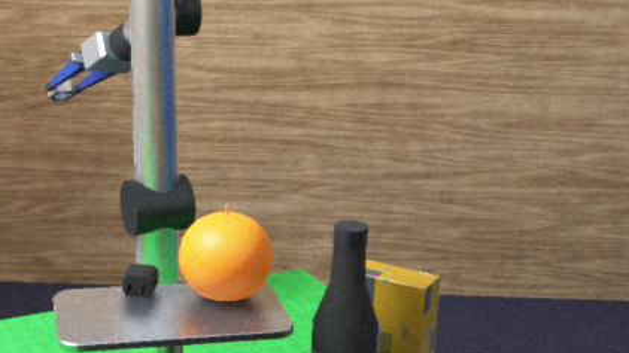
> Tell me the distance from the viewpoint to pixel (146, 258). Report lengths in meters. Round it. Leave out the unit.
1.22
> Is the plug at (140, 280) in front of pixel (169, 228), as seen from the camera? Yes or no?
yes
> pixel (346, 341) further than 0.44 meters from cam
Yes or no?
yes
> Pixel (173, 63) or pixel (225, 292): which one is farther away from the camera?
pixel (173, 63)
